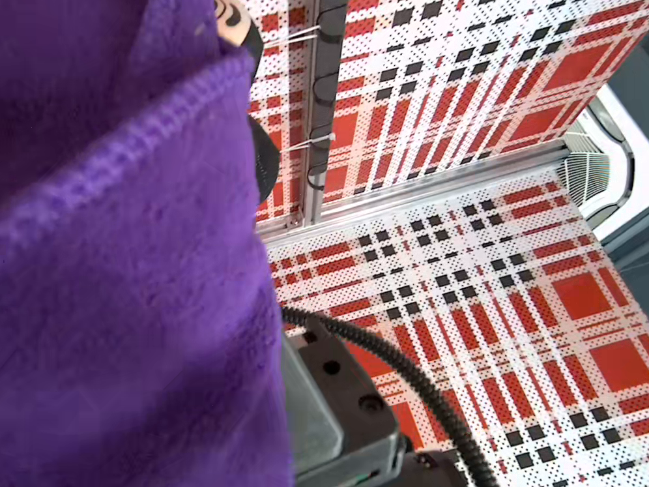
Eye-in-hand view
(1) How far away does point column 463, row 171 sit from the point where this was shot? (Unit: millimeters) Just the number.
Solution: 955
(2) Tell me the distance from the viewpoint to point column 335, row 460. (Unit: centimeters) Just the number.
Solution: 12.6
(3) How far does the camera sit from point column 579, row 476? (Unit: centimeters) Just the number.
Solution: 78.0
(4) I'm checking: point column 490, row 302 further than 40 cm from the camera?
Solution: Yes
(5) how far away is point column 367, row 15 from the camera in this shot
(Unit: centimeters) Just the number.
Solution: 54.9
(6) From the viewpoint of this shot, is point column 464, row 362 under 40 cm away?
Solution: No
